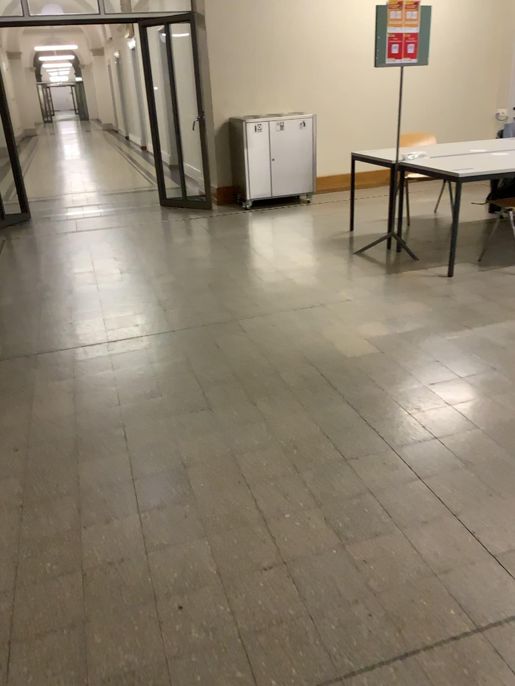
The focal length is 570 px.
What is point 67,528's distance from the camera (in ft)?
6.47

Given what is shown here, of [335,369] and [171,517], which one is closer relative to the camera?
[171,517]

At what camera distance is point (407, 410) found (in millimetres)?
2518

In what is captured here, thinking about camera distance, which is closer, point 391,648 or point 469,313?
point 391,648

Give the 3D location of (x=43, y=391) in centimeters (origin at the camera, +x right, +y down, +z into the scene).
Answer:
(-108, 28, 288)

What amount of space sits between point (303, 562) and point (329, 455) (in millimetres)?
562

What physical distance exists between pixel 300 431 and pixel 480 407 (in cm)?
80

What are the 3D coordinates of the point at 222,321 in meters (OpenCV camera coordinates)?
(-0.21, -0.09, 3.60)

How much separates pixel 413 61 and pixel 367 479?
3463 millimetres

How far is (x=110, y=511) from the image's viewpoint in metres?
2.03

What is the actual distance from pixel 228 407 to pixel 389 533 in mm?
1020

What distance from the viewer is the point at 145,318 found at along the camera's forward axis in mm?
3736

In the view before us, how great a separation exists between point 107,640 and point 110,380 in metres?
1.57

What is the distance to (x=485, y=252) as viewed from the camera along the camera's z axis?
469 centimetres

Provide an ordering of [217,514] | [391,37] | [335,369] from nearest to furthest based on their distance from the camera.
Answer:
[217,514]
[335,369]
[391,37]

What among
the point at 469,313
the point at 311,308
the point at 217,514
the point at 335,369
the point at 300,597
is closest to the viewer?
the point at 300,597

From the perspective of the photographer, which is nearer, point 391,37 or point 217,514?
point 217,514

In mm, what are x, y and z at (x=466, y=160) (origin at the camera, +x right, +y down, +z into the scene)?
(1554, -1291, 4219)

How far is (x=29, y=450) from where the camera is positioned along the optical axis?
2.41m

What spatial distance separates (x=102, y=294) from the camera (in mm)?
4238

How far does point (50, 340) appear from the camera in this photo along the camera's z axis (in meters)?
3.51

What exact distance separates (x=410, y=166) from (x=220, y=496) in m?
3.13

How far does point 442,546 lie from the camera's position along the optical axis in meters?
1.78
